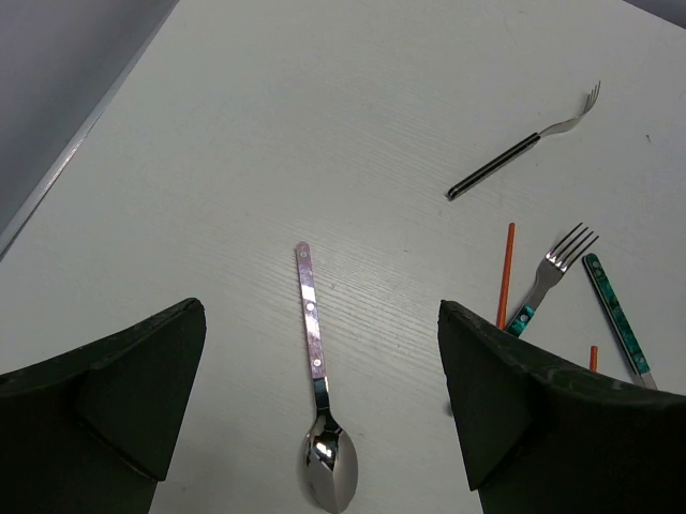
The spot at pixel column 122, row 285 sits 0.345 m from the camera.
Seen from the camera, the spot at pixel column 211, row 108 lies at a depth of 0.392 m.
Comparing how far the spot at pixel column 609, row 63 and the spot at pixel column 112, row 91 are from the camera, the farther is the spot at pixel column 609, row 63.
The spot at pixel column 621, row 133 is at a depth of 0.442 m.
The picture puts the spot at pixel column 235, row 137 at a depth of 0.388 m.
